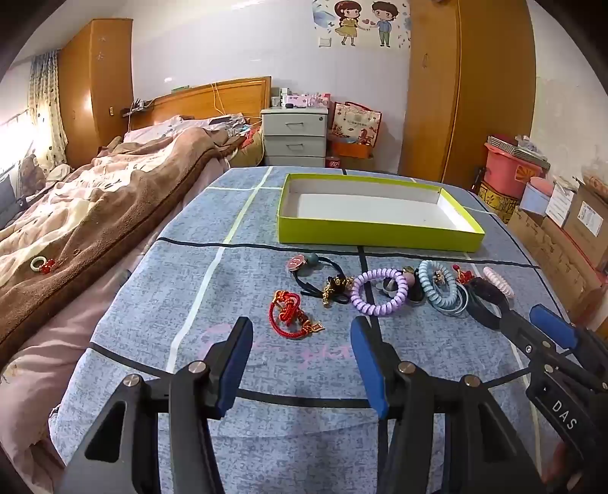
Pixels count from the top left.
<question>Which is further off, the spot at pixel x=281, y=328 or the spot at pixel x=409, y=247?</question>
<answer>spot at pixel x=409, y=247</answer>
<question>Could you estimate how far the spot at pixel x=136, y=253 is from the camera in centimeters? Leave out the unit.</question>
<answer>44.3</answer>
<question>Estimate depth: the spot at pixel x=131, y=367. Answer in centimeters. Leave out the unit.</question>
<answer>13.7</answer>
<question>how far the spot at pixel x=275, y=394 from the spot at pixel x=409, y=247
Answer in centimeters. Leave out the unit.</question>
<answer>22.0</answer>
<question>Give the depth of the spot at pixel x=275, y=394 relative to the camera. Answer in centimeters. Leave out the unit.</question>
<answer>13.7</answer>
